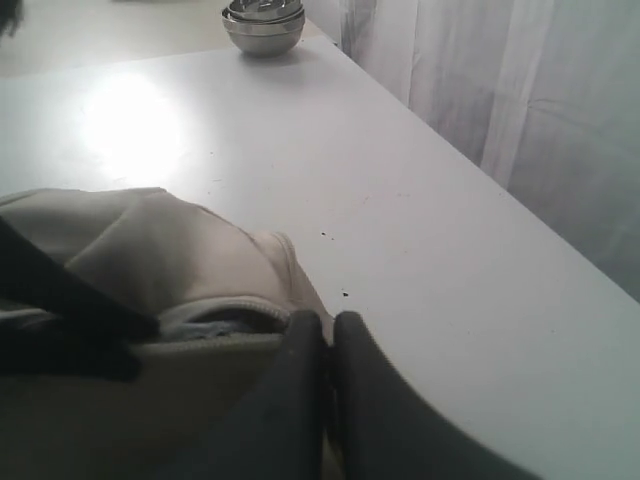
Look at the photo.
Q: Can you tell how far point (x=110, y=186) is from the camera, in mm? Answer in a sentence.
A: Point (x=110, y=186) sits 559 millimetres from the camera.
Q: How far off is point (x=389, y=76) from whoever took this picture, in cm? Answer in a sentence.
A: Looking through the camera, point (x=389, y=76) is about 90.4 centimetres away.
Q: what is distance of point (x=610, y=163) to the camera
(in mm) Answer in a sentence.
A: The camera is separated from point (x=610, y=163) by 507 millimetres.
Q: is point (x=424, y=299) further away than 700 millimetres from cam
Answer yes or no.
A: no
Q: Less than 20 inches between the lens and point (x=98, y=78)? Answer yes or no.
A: no
